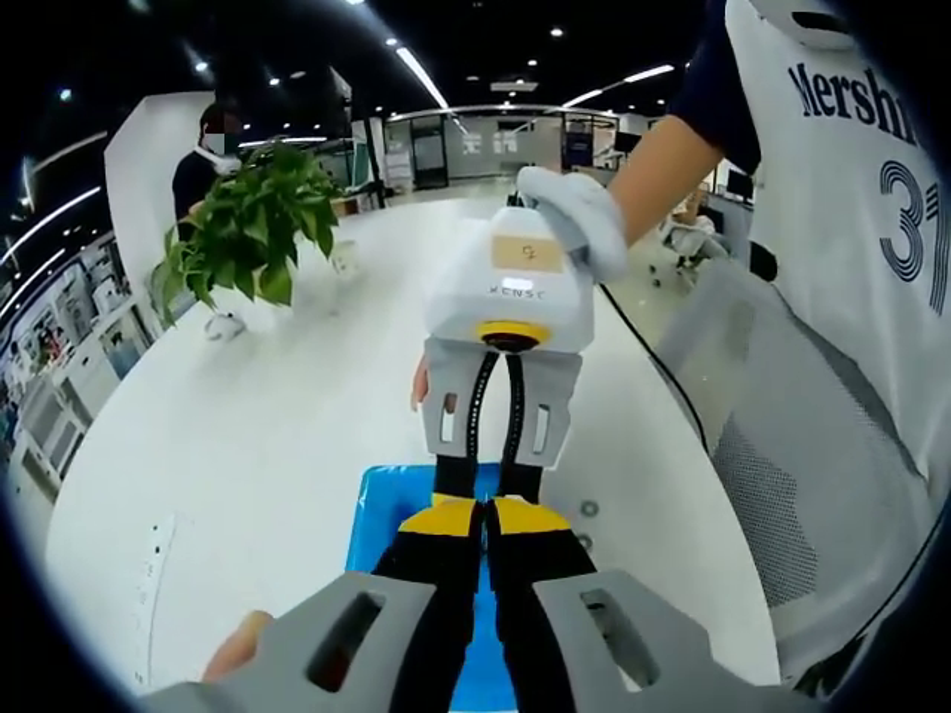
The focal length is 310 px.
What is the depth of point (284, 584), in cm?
16.6
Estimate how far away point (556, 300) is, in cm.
10.7
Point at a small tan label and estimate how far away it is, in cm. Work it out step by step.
Pixel: (513, 253)
Edges: (491, 250), (563, 256)
Size in the image = √((563 − 491)² + (256 − 250)²) = 72 px
Actual size ≈ 2.7 cm
Distance = focal length × actual size / size in the image = 310 × 2.7 / 72 = 11.6 cm
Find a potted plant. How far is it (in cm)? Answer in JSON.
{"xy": [248, 222], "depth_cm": 32.0}
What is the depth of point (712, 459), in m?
0.27
